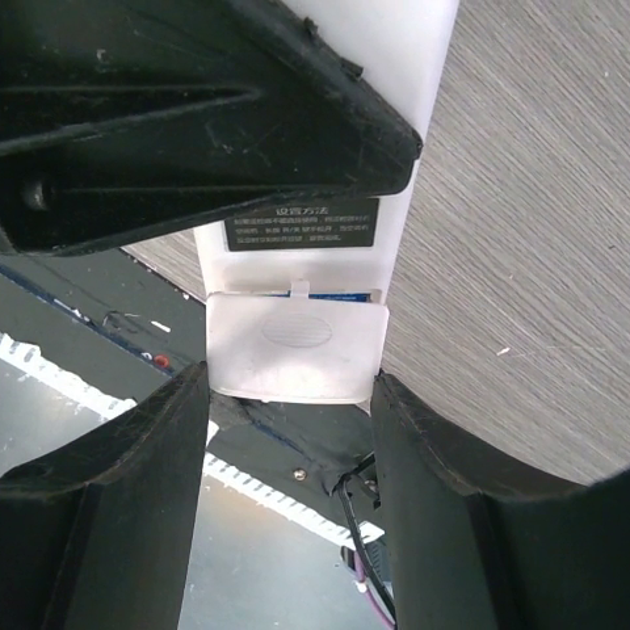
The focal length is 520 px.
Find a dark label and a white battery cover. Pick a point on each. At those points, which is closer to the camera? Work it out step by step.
Dark label: at (301, 223), depth ≈ 11.2 cm
White battery cover: at (295, 344), depth ≈ 13.4 cm
Comparison: 11.2 < 13.4
Answer: dark label
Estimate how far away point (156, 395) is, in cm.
11.4
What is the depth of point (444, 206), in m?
0.278
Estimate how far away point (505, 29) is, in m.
0.232
